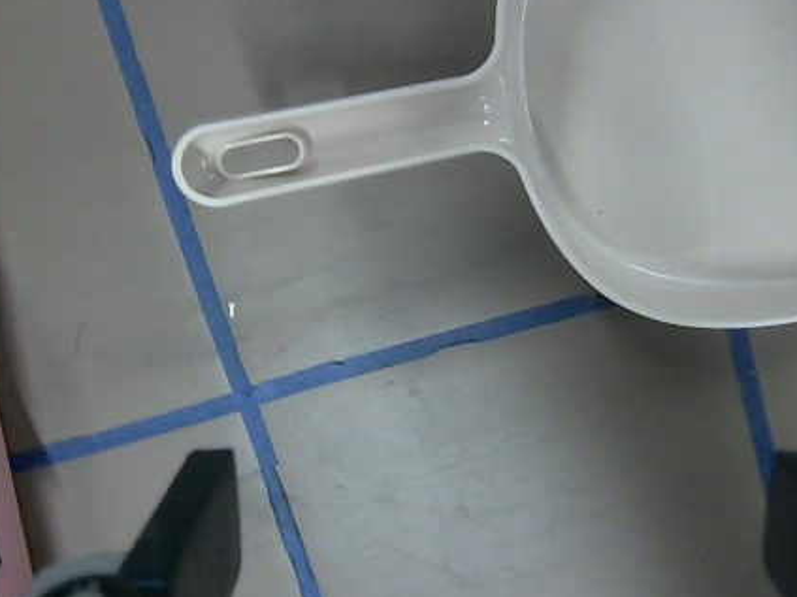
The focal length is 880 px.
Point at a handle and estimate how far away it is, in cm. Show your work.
Position in the image: (245, 159)
Opposite edges: (333, 103), (347, 178)
Size in pixels = √((347 − 333)² + (178 − 103)²) = 76 px
Actual size ≈ 2.9 cm
Depth = focal length × actual size ÷ size in pixels = 880 × 2.9 ÷ 76 = 33.6 cm
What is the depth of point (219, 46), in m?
0.408
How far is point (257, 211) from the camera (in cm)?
42.0
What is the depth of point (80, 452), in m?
0.443
